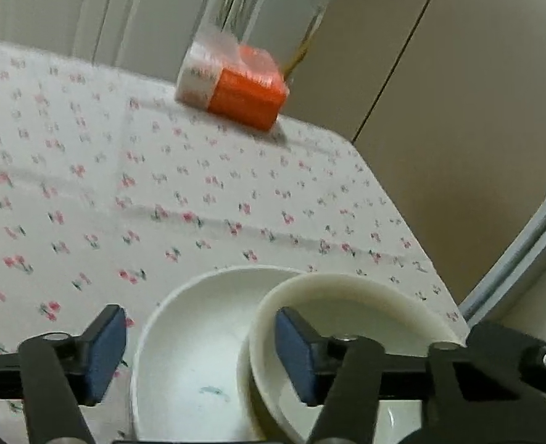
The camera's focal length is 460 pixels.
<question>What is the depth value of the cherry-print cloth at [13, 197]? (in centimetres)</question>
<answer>29.0 cm or so.</answer>
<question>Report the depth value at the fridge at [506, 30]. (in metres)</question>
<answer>About 0.582 m from the camera.</answer>
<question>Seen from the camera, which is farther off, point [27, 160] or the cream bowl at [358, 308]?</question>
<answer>Point [27, 160] is more distant.</answer>
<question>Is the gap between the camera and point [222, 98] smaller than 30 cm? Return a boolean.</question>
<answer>false</answer>
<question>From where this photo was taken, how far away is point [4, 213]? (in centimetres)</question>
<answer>About 27.4 cm.</answer>
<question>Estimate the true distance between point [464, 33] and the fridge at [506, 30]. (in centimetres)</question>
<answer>Around 9.3 cm, point to point.</answer>
